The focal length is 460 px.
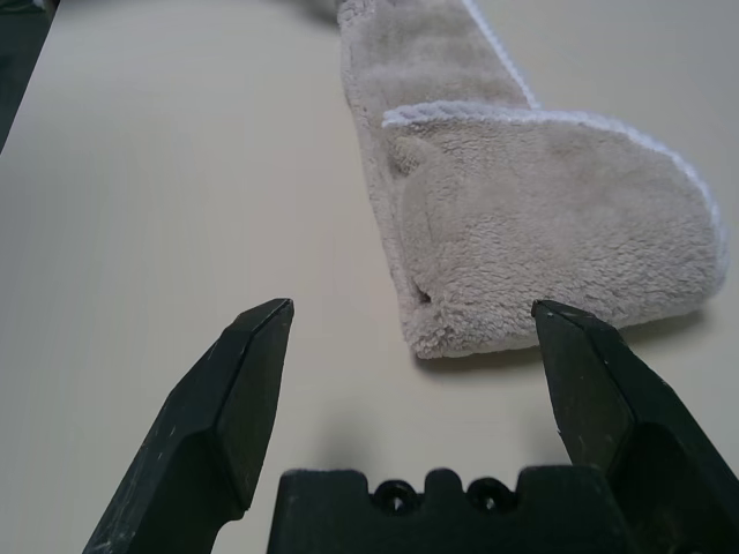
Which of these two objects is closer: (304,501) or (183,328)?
(304,501)

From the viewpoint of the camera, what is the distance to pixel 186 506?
73mm

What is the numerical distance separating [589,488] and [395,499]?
2.7 cm

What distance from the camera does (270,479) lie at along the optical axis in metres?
0.153

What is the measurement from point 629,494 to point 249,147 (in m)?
0.231

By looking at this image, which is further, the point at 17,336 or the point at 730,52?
the point at 730,52

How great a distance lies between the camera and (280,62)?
302mm

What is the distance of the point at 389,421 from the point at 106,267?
138 mm

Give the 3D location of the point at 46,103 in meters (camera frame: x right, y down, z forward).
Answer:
(-0.183, -0.103, 0.258)

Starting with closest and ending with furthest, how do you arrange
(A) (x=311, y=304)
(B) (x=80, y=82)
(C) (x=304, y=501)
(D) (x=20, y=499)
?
(C) (x=304, y=501) < (D) (x=20, y=499) < (A) (x=311, y=304) < (B) (x=80, y=82)

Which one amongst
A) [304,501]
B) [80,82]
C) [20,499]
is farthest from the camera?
[80,82]

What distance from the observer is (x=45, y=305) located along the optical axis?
0.183 m

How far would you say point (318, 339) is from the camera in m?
0.185

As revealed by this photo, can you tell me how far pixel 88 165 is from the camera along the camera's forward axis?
23.2 centimetres

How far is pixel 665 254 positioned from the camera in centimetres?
16.4

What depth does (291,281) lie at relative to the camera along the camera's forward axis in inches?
7.87

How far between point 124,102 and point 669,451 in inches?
11.88

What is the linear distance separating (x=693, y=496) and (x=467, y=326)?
9.2 centimetres

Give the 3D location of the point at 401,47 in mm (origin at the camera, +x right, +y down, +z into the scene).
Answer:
(26, -159, 306)

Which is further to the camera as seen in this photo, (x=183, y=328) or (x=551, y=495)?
(x=183, y=328)

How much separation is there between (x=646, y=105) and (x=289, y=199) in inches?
9.61

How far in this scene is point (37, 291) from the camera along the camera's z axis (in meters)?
0.187

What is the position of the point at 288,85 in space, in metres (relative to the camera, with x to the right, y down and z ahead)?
(-0.048, -0.124, 0.287)
